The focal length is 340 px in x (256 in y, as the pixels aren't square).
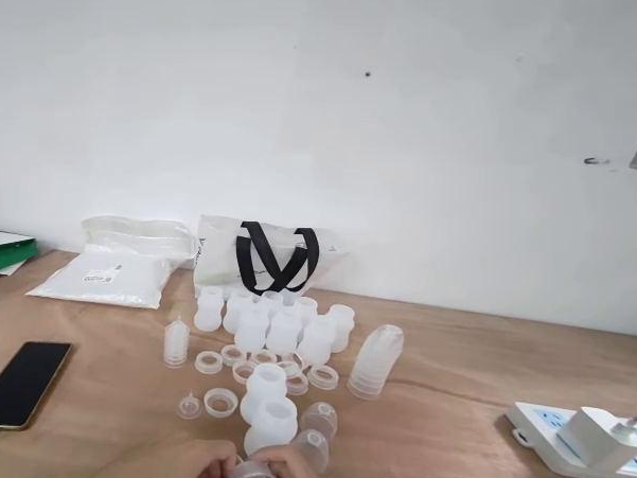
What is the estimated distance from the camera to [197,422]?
41.6cm

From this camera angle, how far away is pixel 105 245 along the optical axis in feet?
2.479

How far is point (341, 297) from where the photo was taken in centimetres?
86.4

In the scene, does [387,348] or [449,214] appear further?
[449,214]

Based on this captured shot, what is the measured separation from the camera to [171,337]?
1.570 ft

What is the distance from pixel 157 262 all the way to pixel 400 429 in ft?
1.778

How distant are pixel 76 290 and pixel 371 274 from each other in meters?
0.649

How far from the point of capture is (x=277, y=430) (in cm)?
37.1

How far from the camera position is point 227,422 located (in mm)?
432

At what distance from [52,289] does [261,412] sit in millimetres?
513

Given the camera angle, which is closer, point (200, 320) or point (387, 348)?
point (387, 348)

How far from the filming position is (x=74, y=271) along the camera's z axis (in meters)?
0.626

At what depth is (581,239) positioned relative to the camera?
2.799 feet

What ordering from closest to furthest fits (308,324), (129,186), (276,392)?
1. (276,392)
2. (308,324)
3. (129,186)

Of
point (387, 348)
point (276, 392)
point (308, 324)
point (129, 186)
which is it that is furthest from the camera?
point (129, 186)

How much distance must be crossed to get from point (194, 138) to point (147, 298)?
45.5 centimetres

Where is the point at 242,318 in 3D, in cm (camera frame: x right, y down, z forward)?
(-12.7, 17.8, 56.7)

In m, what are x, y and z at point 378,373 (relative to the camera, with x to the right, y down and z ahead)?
(0.074, 0.250, 0.541)

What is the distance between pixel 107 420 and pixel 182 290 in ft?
1.222

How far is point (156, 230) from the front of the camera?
2.463 ft

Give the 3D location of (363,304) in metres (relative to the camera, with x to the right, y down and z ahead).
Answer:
(0.087, 0.197, 0.856)

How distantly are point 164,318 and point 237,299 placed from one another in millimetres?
158
